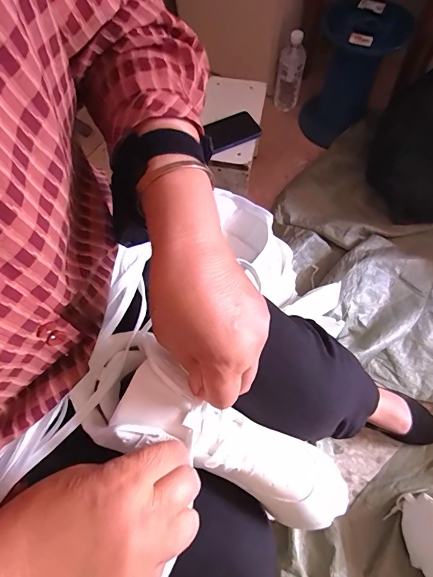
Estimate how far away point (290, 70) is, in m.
0.962
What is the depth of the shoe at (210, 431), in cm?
30.4
